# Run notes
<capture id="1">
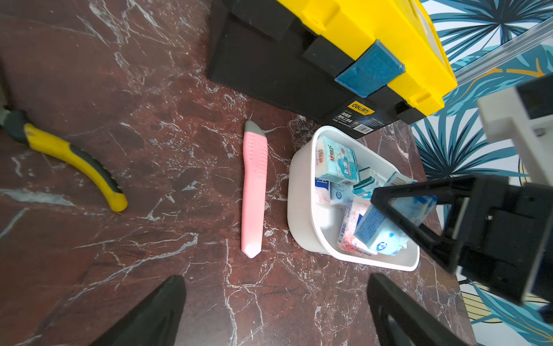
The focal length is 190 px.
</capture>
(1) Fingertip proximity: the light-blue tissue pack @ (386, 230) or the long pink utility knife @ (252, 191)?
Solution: long pink utility knife
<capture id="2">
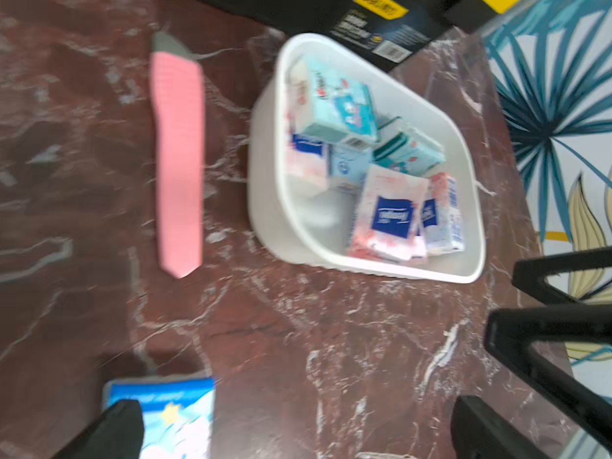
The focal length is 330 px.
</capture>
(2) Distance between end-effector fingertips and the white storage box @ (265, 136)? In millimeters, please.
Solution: 161
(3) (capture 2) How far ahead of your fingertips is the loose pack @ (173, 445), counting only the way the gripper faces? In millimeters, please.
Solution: 37
